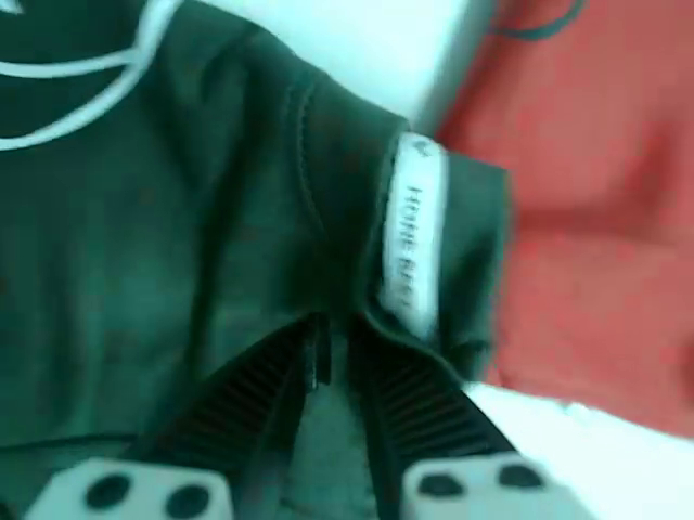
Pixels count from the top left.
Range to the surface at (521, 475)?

7.6 cm

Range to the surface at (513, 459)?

7.9 cm

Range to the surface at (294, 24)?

12.5 cm

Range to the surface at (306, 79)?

11.7 cm

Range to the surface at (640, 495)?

17.6 cm

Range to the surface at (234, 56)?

12.0 cm

